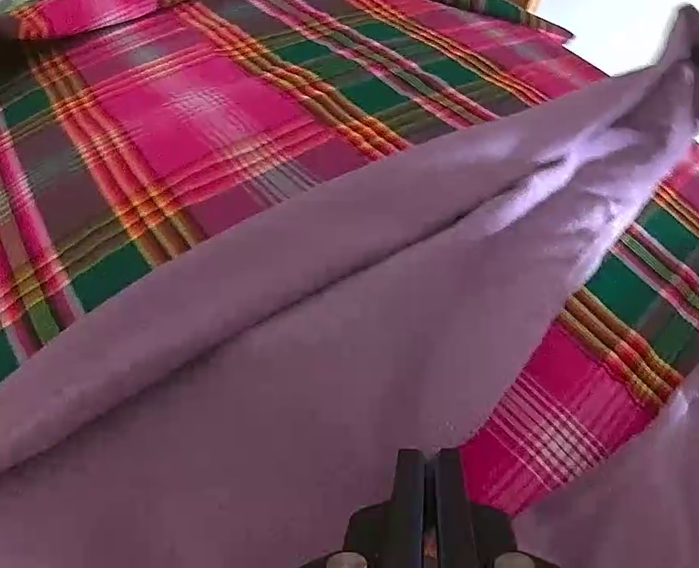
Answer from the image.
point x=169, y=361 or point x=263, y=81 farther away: Point x=263, y=81.
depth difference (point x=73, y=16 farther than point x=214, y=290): 151 mm.
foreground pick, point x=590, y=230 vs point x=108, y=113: Point x=590, y=230.
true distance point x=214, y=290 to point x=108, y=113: 160 mm.
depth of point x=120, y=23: 336 mm.
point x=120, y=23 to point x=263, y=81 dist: 168 mm.
